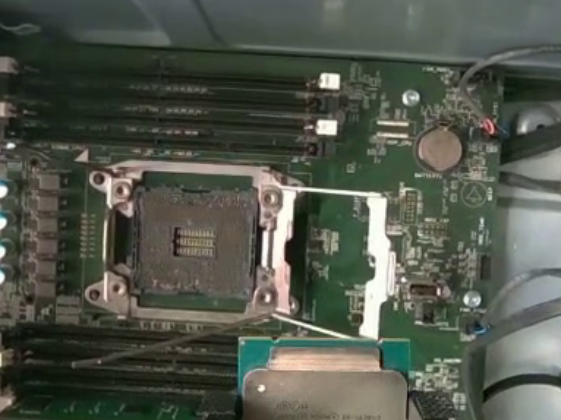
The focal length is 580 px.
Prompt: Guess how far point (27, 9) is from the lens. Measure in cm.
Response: 23.2

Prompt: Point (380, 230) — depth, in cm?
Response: 27.8

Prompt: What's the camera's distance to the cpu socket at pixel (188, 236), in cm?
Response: 27.9

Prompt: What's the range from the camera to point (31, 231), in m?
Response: 0.283

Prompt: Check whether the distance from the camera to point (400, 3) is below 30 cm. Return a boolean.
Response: true

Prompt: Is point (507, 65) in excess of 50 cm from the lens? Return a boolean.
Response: false

